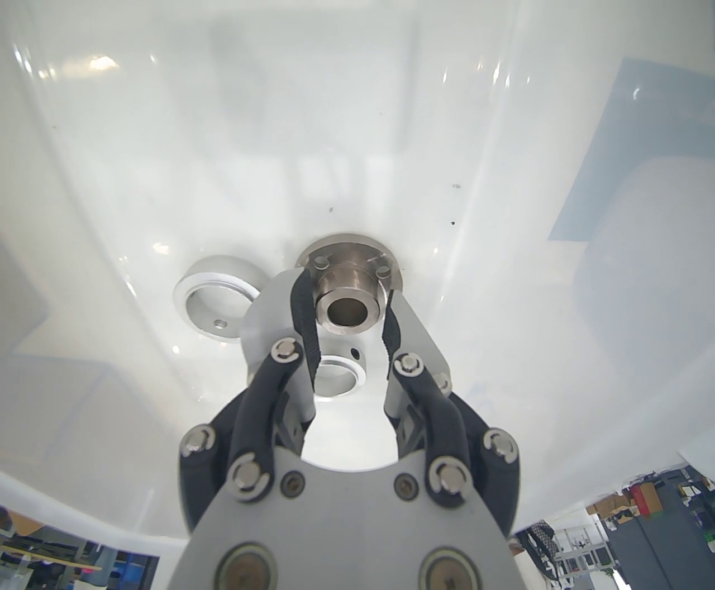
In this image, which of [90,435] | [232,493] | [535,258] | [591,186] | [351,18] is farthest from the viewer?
[90,435]

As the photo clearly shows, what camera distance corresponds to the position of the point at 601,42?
7.8 cm

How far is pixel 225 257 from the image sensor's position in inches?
5.12

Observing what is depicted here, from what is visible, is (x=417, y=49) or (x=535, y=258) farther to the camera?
(x=535, y=258)

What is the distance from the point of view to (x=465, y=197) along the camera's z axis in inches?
4.49

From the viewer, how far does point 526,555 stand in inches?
66.47

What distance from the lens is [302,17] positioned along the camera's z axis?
0.077m

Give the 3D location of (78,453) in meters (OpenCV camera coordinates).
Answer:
(-0.163, 0.093, 0.147)

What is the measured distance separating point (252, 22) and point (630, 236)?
0.191 meters

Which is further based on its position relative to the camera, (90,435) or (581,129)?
(90,435)

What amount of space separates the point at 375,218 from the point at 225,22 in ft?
0.275

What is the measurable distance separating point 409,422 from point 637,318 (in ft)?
0.663

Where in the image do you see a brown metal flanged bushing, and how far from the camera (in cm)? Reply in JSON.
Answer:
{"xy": [348, 280], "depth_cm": 12.1}

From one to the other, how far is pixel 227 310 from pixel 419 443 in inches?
4.73

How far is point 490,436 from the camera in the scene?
0.233 feet

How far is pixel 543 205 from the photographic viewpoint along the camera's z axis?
117mm

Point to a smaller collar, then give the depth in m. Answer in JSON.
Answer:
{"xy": [339, 376], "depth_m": 0.184}

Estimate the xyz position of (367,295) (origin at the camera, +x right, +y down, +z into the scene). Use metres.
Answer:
(0.009, -0.001, 0.122)

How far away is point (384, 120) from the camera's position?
96 millimetres
